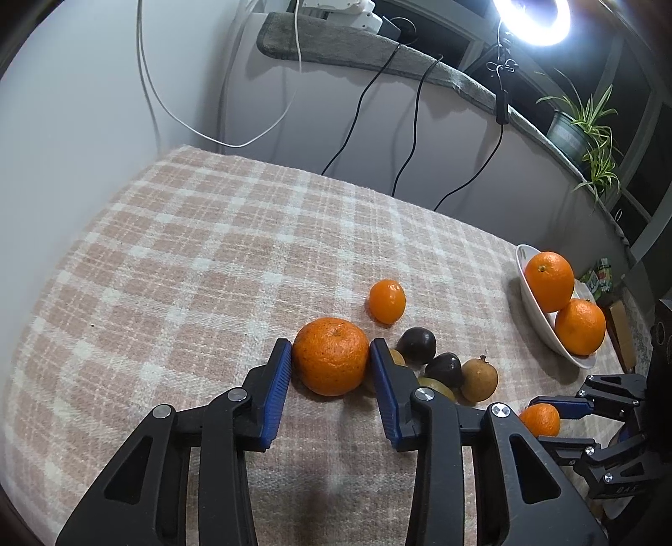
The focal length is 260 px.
If I want to set a napkin beside the olive-green round fruit located at (481, 378) on the side facing the big orange located at (330, 349), which side of the olive-green round fruit located at (481, 378) is that in the image, left or right?
A: left
B: right
A
If this image had been mistakenly mirrored left-to-right, on which side of the big orange located at (330, 349) would the olive-green round fruit located at (481, 378) appear, left or right?
A: left
B: right
A
Seen through the back of a slide of this image, which side holds the plate located at (542, 321), right or left?
A: left
B: right
A
